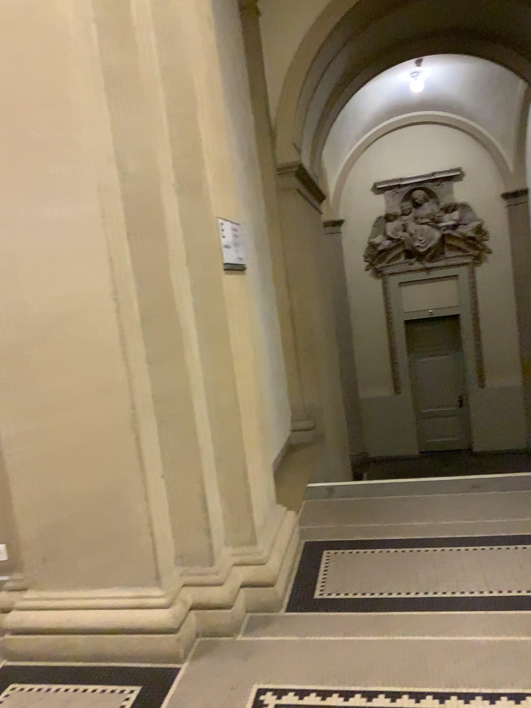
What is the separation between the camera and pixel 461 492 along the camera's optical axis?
3750 mm

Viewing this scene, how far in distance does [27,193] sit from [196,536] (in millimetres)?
1646

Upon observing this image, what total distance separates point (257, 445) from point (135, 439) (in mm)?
843

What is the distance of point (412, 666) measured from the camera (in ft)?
7.15

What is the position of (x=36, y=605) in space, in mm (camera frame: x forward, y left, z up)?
(2537, 986, -1121)

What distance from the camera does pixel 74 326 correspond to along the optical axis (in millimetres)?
2393

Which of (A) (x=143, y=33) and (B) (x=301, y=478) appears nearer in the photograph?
(A) (x=143, y=33)

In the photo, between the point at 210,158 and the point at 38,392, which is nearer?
the point at 38,392

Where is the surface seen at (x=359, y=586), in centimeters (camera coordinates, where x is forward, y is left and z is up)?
(279, -45, -114)

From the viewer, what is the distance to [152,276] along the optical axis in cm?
254

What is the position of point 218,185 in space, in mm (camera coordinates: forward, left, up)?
(2924, 228, 801)

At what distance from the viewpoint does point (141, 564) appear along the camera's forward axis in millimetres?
2479

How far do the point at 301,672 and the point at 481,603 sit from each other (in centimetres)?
85

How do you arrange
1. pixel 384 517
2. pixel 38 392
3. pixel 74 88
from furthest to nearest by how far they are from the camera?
pixel 384 517
pixel 38 392
pixel 74 88

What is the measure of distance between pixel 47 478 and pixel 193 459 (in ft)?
2.05

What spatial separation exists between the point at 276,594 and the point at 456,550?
0.96 m

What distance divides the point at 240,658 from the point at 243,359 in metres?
1.31

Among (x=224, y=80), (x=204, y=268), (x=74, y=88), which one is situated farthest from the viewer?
(x=224, y=80)

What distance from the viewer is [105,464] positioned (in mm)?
2445

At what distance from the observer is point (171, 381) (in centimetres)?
256

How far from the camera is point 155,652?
241cm

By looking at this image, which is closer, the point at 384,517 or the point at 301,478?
the point at 384,517

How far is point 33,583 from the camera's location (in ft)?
8.44
